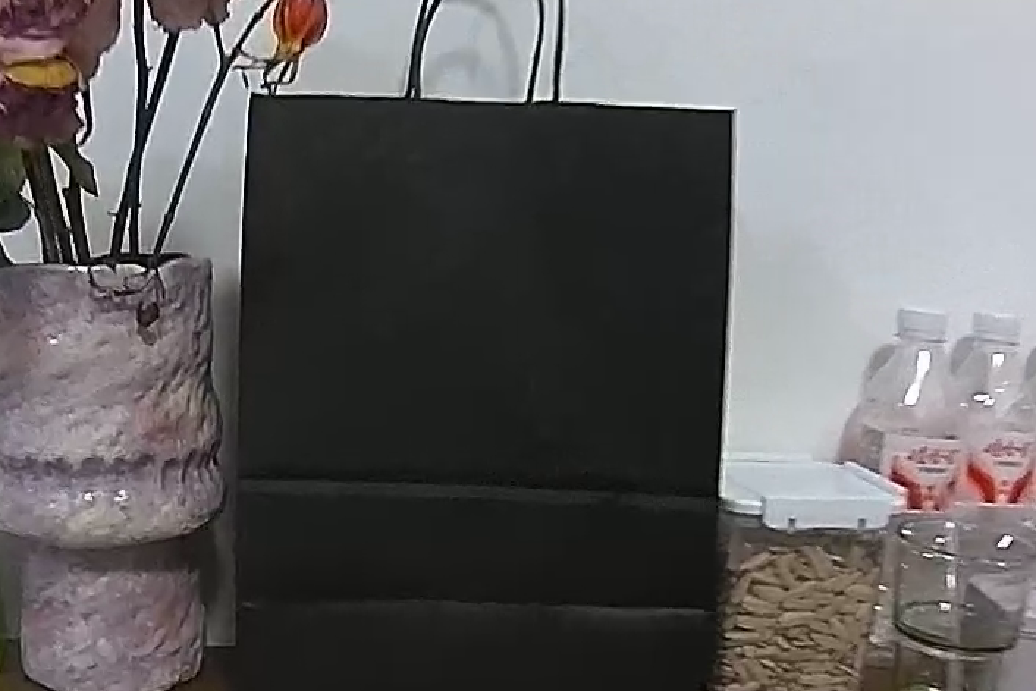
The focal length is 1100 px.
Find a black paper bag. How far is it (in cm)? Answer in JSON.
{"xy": [482, 300], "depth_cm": 55.9}
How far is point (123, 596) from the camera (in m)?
0.604
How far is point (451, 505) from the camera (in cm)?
58.2
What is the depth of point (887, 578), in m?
0.596
